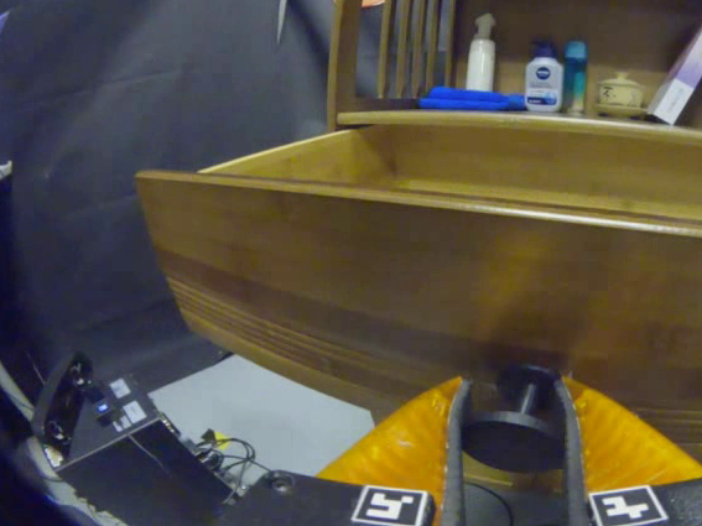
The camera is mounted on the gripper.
### What's the as-the-crow-flies distance from pixel x=672, y=396 to pixel x=318, y=248 in millimetres? No need to be exact. Format: JSON
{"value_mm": 158}

### I'd like the distance from the camera to the teal bottle. (in millimetres) No need to be exact. Format: JSON
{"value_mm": 488}

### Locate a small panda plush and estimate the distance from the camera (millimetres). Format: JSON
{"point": null, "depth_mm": null}

### Which is the more faraway one, pixel x=438, y=175 or the wooden drawer @ x=583, y=296? Format: JSON
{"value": "pixel x=438, y=175"}

### Where in the image can you see a small lidded ceramic jar? Format: JSON
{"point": [620, 95]}

### Compute the depth of pixel x=351, y=223 in camera coordinates. (in millimetres) No need to be exact. Format: JSON
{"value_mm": 148}

